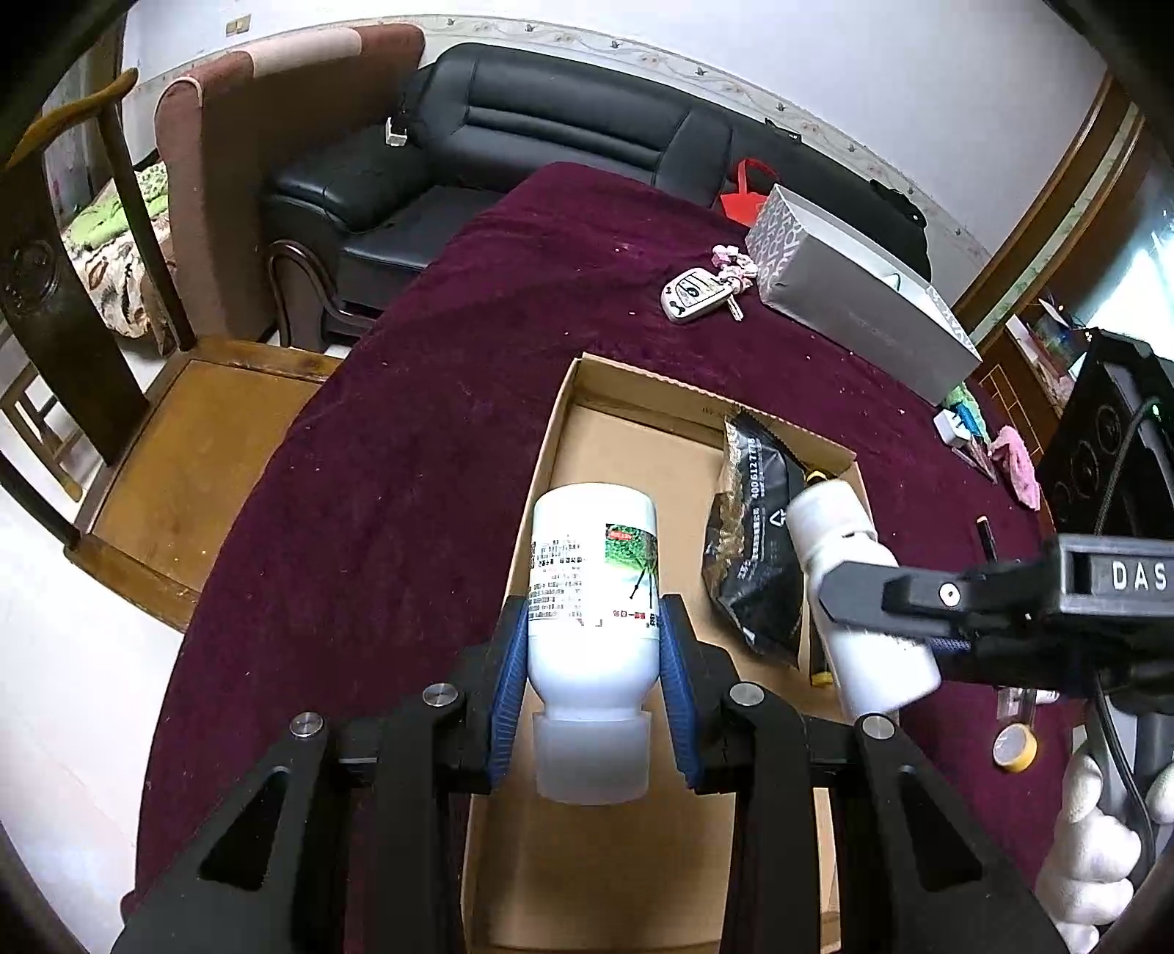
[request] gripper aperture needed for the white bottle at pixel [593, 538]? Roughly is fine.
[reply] Roughly 3 centimetres.
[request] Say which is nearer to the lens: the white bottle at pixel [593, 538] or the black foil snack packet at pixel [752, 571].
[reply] That would be the white bottle.
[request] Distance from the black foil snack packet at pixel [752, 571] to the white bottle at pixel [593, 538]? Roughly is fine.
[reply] ~13 centimetres
